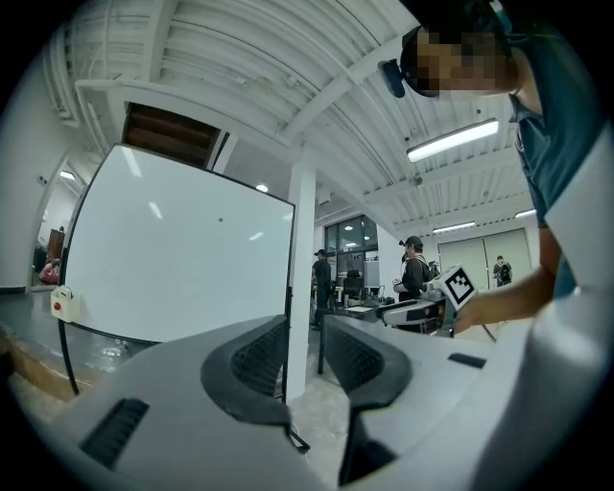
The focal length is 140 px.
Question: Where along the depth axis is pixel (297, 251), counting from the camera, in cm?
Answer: Estimated at 130.5 centimeters.

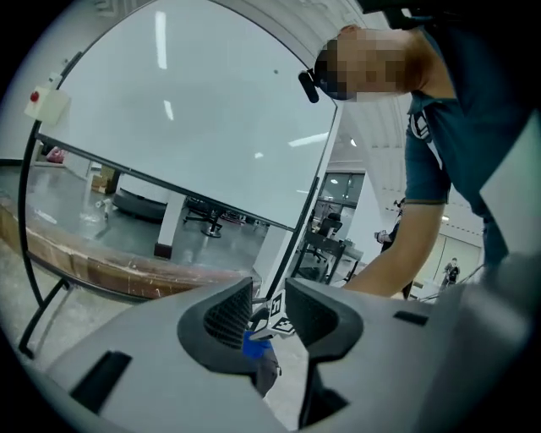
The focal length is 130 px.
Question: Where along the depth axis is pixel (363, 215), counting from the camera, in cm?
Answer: Estimated at 444.7 centimeters.

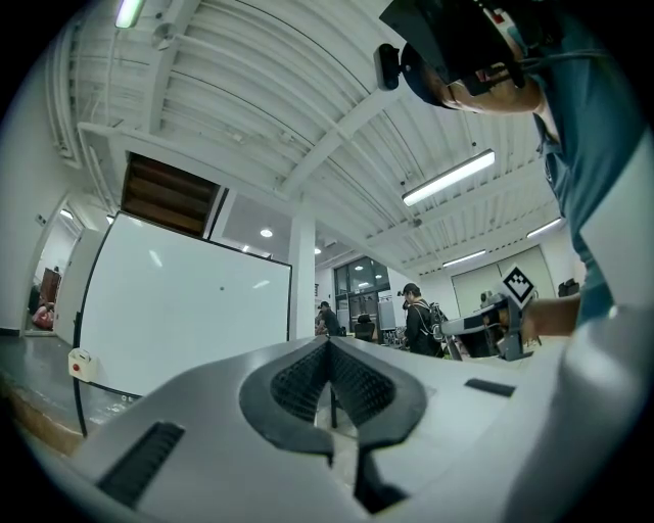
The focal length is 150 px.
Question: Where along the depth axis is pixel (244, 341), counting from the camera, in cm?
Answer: Estimated at 73.7 centimeters.

